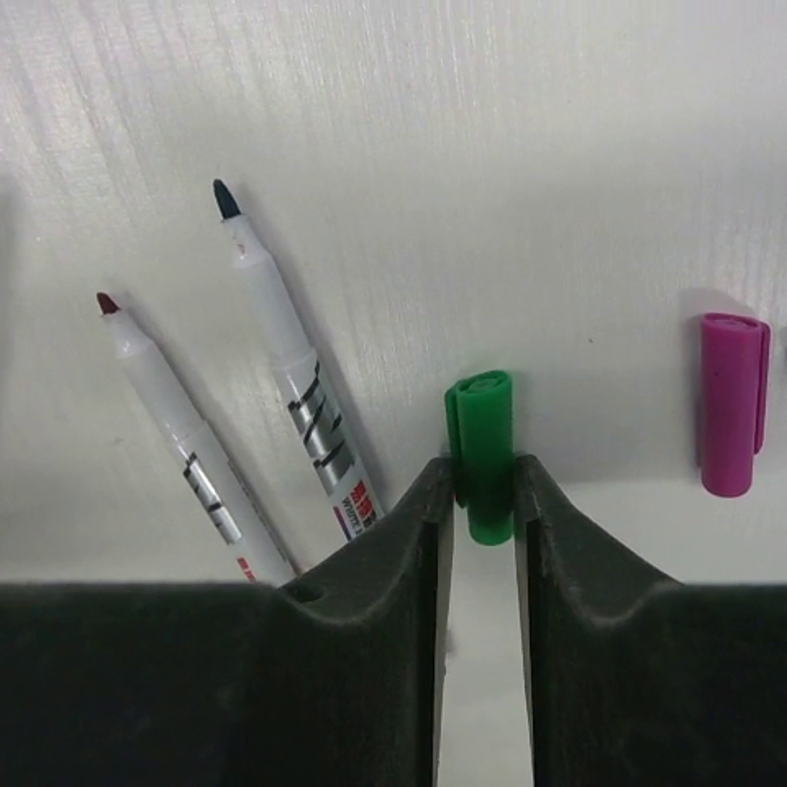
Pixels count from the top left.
[request] Which direction should the magenta cap at (733, 368) be nudged, left or right, to bring it sideways toward the green cap at (479, 402) in the picture?
A: left
B: right
[reply] A
[request] Suppose the camera faces due south. Is the green cap at (479, 402) on the east or west side of the magenta cap at (733, 368)?
A: west
B: east
[reply] B
